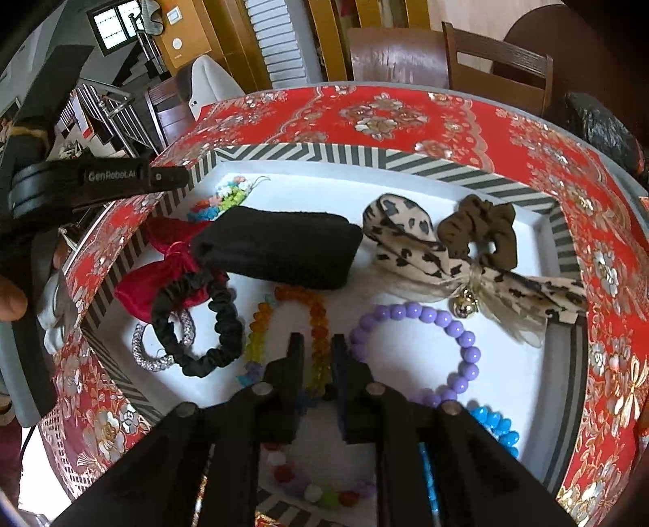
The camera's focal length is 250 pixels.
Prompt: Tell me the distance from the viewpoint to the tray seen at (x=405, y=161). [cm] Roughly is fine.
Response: About 16 cm.

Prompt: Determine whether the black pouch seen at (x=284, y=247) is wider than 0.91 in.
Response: Yes

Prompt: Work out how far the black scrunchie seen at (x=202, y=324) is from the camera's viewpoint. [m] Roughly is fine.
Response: Close to 0.16 m.

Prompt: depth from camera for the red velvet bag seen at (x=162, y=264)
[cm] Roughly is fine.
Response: About 16 cm from the camera.

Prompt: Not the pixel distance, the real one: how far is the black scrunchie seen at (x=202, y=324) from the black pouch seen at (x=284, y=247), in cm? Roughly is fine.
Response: That's roughly 8 cm.

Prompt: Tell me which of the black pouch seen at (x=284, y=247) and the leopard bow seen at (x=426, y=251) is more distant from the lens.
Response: That would be the black pouch.

